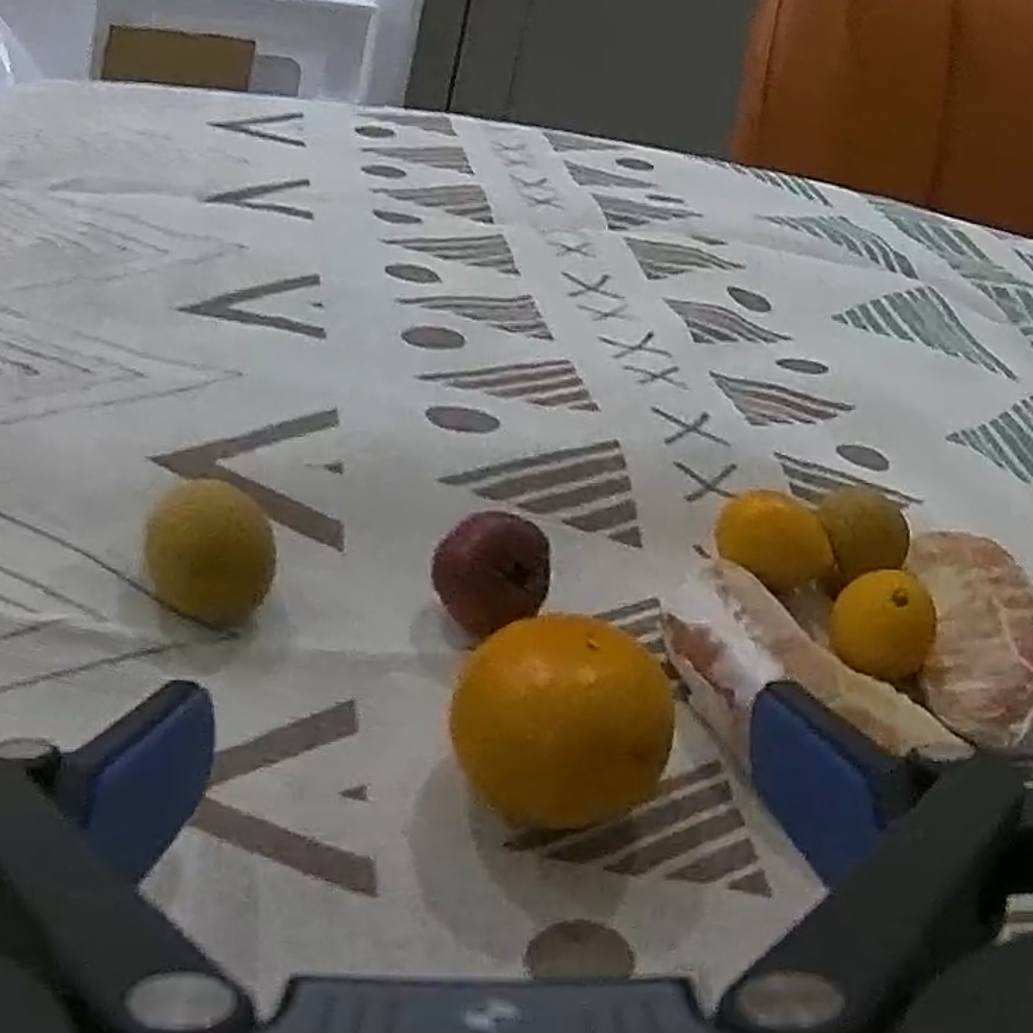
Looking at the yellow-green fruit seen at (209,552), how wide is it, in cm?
2.7 cm

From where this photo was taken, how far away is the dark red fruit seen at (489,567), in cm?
Estimated at 20.6 cm.

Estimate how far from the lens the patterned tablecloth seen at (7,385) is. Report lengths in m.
Roughly 0.242 m from the viewpoint.

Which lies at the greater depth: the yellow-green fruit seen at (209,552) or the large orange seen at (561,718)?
the yellow-green fruit

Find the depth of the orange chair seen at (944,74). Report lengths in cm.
Estimated at 77.5 cm.

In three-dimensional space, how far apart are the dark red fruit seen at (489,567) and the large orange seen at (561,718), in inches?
Around 2.0 in.

